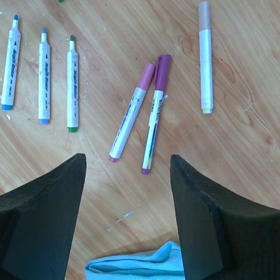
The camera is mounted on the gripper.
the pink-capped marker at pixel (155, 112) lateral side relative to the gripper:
right
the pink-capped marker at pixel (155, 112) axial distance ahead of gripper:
113 millimeters
